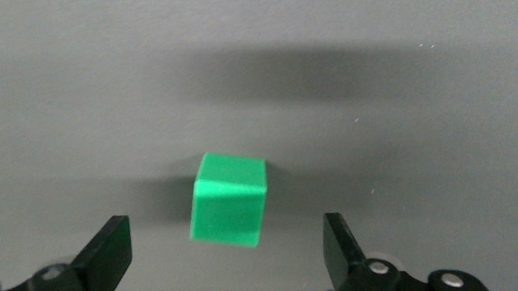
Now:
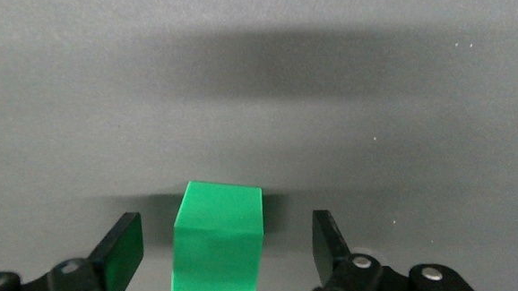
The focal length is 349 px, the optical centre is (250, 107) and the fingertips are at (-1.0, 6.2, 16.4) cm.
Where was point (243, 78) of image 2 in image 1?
[250, 85]
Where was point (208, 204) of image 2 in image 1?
[221, 170]
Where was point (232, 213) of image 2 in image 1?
[240, 177]
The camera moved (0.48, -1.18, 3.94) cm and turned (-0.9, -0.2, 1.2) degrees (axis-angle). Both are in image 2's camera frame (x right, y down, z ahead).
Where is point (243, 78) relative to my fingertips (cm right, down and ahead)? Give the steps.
Same point in image 1: (250, 85)
Lens distortion: small
With the camera's turn undone = (250, 85) rotated by (0.9, 0.2, -1.2) degrees = (251, 79)
Shift in x = 251 − 243 = 8 px, too small to triangulate
Depth by eye ≈ 14.5 cm
Right of the camera = (x − centre x) × depth / focal length = (243 − 250) × 14.5 / 349 = -0.3 cm
Down from the camera = (y − centre y) × depth / focal length = (78 − 107) × 14.5 / 349 = -1.2 cm
From the fingertips = (right, down, depth) − fingertips = (-0.3, -1.2, 14.5) − (-1.0, 6.2, 16.4) = (0.7, -7.4, -1.9) cm
Between the fingers? no
